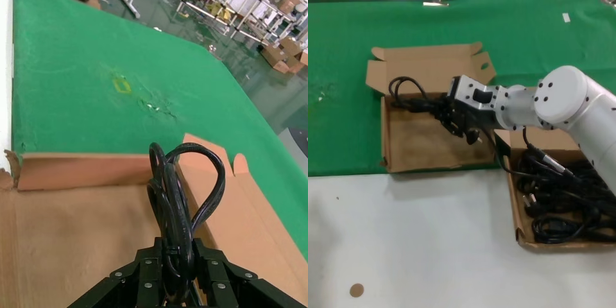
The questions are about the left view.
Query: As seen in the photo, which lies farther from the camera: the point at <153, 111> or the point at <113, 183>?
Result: The point at <153, 111>
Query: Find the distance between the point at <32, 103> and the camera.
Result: 34.0 centimeters
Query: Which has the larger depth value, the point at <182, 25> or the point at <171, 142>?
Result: The point at <182, 25>
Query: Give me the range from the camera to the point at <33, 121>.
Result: 32.3 centimeters
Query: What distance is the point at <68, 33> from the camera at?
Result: 49.4 centimeters
